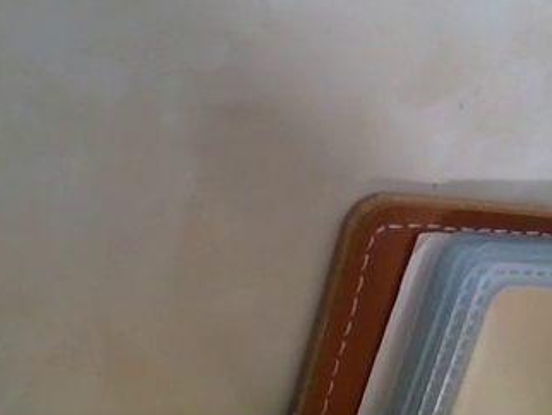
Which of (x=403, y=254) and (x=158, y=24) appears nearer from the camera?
(x=158, y=24)

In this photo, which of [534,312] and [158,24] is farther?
[534,312]

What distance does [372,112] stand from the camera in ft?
0.253

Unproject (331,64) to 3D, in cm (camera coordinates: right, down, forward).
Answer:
(0.6, -1.5, 7.2)

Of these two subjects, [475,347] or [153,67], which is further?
[475,347]

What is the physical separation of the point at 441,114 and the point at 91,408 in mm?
54

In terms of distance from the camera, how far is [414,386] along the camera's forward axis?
0.291ft

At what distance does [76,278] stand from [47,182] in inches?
0.43

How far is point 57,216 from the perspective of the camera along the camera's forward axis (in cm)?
6.6

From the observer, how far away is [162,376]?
0.079 metres

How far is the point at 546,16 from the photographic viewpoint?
82 mm

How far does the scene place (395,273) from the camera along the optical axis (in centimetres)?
8.4

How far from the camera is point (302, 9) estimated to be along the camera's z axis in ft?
0.225

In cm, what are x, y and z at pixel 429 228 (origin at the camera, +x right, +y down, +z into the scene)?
(1.9, 0.3, 8.4)

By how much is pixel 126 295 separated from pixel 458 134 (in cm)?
4.5

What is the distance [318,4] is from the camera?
0.069 meters

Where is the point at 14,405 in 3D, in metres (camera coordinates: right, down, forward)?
(-0.028, 0.021, 0.072)

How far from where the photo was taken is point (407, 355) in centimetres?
8.9

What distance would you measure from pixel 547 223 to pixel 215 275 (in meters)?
0.048
